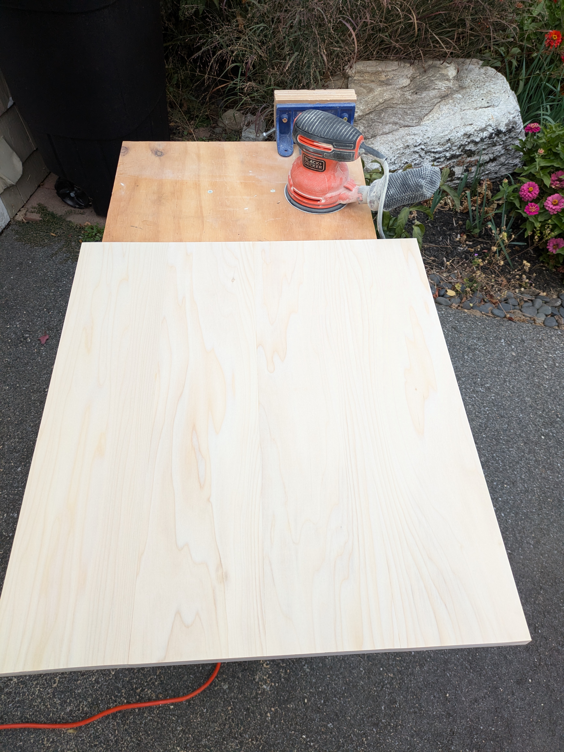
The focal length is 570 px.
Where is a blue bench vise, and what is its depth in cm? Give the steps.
Pixel: (295, 110)
Opposite edges: (276, 131), (353, 101)
Span in pixels = sqrt((353 - 276)^2 + (131 - 101)^2) = 83 px
Actual span: about 18.2 cm
Depth = focal length * actual span / span in pixels = 570 * 18.2 / 83 = 125.0 cm
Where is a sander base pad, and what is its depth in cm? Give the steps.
Pixel: (311, 208)
Opposite edges: (286, 200), (343, 208)
Span in pixels = sqrt((343 - 286)^2 + (208 - 200)^2) = 58 px
Actual span: about 12.3 cm
Depth = focal length * actual span / span in pixels = 570 * 12.3 / 58 = 120.9 cm
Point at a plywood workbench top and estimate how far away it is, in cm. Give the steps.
Pixel: (218, 195)
Opposite edges: (115, 186), (369, 211)
Span in pixels = sqrt((369 - 115)^2 + (211 - 186)^2) = 255 px
Actual span: about 55.5 cm
Depth = focal length * actual span / span in pixels = 570 * 55.5 / 255 = 124.1 cm
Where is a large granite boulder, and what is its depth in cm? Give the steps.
Pixel: (438, 115)
Opposite edges: (345, 85), (522, 135)
Span in pixels = sqrt((522 - 345)^2 + (135 - 85)^2) = 184 px
Actual span: about 61.8 cm
Depth = focal length * actual span / span in pixels = 570 * 61.8 / 184 = 191.4 cm
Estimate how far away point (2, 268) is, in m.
1.885
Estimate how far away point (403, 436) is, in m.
0.903
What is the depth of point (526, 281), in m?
1.888
